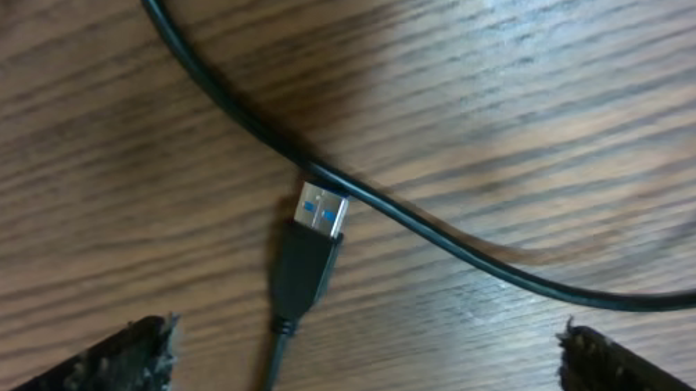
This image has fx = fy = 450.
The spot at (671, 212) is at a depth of 4.8 inches.
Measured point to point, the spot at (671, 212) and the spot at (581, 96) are 1.8 inches apart.
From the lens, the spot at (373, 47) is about 4.4 inches away.
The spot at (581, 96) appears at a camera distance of 4.4 inches.
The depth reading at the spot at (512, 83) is 4.4 inches.
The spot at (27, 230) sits 5.5 inches from the camera.
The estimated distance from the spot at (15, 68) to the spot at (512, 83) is 5.1 inches.
